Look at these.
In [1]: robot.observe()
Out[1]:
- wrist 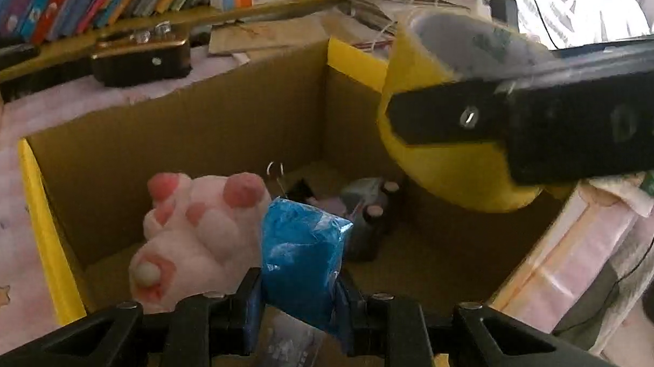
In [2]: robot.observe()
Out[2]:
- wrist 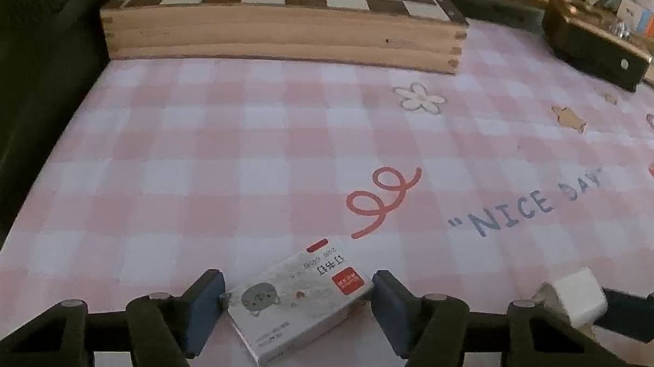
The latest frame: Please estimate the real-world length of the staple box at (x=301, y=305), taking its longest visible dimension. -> Best guess, 5.2 centimeters.
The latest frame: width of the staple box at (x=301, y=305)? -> Around 3.2 centimeters, I'd say.
